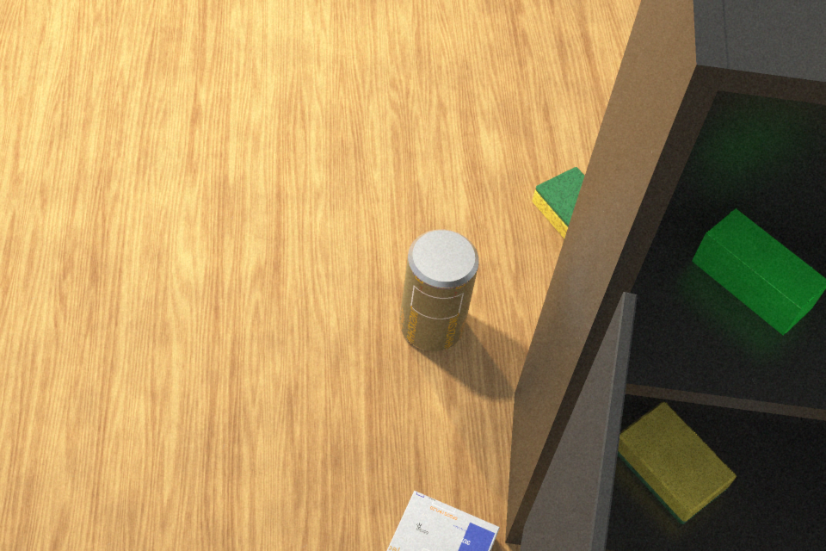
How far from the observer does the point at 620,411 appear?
1.921ft

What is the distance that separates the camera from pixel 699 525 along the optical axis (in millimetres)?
1017

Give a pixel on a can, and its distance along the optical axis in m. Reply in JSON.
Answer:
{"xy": [438, 289], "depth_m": 1.020}

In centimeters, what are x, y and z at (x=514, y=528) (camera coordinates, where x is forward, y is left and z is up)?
(97.8, -8.9, -22.1)

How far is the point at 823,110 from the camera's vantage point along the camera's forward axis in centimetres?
73.8

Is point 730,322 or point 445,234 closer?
point 730,322

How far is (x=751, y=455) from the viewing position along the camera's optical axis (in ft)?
3.482

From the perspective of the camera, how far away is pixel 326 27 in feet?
4.458

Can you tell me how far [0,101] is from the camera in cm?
125.3

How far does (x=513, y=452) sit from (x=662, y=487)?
0.451 ft

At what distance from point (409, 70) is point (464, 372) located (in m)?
0.411

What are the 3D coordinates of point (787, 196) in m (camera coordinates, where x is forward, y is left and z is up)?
(0.813, -0.272, 0.057)

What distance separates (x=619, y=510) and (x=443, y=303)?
24.8cm

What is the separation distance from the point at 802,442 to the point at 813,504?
0.210 feet

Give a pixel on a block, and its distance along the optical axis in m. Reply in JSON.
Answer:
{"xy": [760, 271], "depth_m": 0.773}

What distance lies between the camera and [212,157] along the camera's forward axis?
1.231 metres

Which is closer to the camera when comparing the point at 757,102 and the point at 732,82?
the point at 732,82

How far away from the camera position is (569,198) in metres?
1.203

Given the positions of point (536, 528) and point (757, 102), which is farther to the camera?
point (536, 528)
